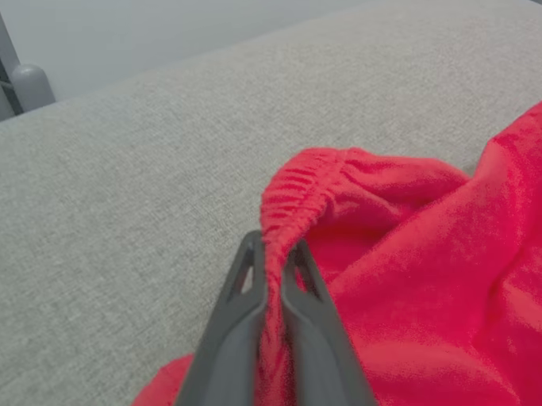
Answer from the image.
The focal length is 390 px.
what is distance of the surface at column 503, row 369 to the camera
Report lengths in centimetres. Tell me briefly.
About 11.7cm from the camera.
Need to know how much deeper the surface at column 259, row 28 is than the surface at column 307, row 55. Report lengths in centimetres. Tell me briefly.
36.6cm more distance.
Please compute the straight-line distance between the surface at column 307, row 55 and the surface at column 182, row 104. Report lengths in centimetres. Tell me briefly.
10.8cm or so.
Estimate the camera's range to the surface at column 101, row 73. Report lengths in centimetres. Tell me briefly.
54.2cm from the camera.
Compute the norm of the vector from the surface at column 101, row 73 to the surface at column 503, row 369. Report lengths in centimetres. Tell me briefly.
Just about 57.4cm.
